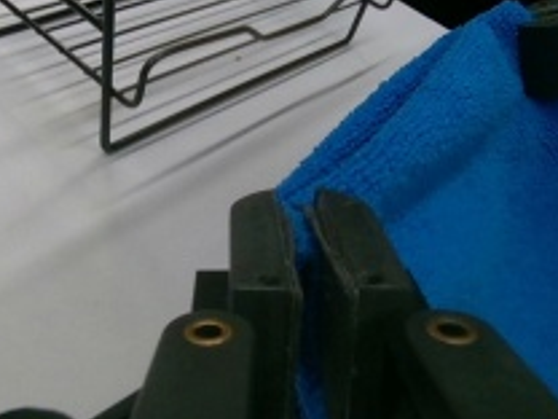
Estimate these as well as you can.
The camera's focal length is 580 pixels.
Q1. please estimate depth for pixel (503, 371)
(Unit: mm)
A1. about 63 mm

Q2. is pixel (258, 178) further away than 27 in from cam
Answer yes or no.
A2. no

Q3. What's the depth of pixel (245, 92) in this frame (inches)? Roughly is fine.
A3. about 13 in

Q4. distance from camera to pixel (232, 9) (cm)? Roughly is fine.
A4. about 38 cm

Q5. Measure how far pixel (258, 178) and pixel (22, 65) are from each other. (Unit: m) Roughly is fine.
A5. about 0.13 m

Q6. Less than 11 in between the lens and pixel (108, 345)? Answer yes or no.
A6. yes

